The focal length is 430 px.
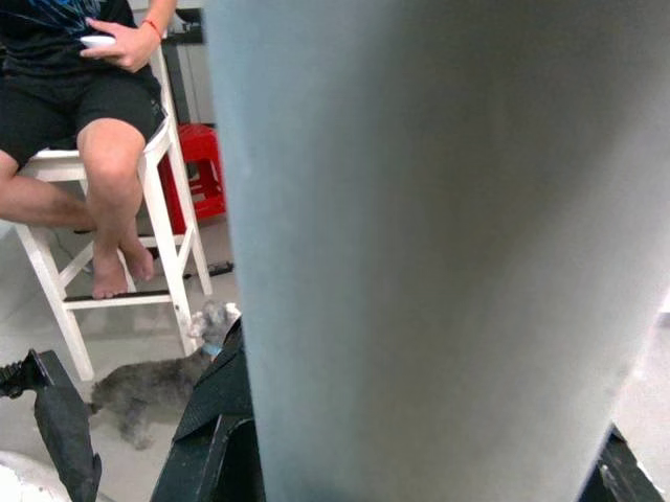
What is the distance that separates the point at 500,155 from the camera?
0.040 meters

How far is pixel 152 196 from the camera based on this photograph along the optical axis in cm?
100.5

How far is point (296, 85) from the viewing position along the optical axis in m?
0.041

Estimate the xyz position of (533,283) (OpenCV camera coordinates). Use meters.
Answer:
(0.021, 0.004, 0.046)

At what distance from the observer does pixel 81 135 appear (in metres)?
0.893

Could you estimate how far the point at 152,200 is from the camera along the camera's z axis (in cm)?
100.8

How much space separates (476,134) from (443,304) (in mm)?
19

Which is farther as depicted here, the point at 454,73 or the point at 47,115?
the point at 47,115

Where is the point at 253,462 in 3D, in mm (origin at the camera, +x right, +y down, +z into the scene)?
(-12, 33, 65)

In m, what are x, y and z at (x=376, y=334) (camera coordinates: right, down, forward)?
(0.005, 0.011, 0.050)

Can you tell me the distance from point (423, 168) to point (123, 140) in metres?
0.990

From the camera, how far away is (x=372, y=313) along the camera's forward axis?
49mm

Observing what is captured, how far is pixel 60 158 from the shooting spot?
90.8 cm

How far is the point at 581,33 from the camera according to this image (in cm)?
3.6

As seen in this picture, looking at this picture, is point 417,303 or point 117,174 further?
point 117,174

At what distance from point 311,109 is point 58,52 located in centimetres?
115.2

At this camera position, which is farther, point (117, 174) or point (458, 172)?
point (117, 174)

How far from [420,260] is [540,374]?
0.021 meters

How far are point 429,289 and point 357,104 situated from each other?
0.021m

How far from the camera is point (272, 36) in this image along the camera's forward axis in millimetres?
40
